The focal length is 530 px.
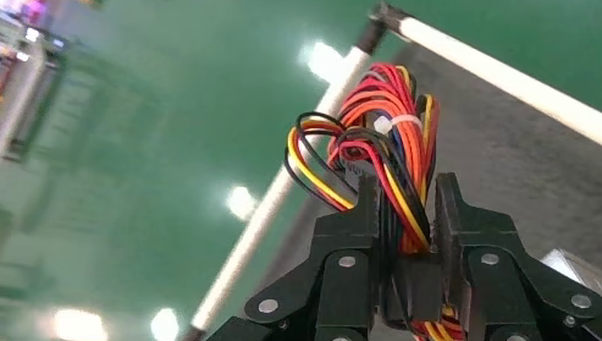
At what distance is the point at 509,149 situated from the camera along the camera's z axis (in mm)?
640

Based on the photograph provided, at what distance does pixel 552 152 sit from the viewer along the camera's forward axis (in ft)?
1.940

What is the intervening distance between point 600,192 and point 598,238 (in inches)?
2.01

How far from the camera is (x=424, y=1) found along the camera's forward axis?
6.103 feet

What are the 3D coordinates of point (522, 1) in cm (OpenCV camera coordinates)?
(69.2, -52.9, 159.7)

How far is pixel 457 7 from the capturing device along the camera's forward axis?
5.781ft

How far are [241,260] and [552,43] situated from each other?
116.9 centimetres

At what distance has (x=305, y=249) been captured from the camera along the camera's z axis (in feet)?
2.860

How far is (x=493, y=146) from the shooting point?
659mm

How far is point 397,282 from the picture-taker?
6.08 inches

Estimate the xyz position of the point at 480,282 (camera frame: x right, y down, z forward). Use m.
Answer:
(0.039, 0.024, 0.109)

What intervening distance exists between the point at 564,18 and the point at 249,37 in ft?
5.240

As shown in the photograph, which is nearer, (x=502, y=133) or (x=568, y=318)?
(x=568, y=318)

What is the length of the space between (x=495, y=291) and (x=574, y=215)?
520 millimetres

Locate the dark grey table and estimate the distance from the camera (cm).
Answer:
(589, 181), 54.9 cm

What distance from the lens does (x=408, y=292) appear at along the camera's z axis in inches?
6.01
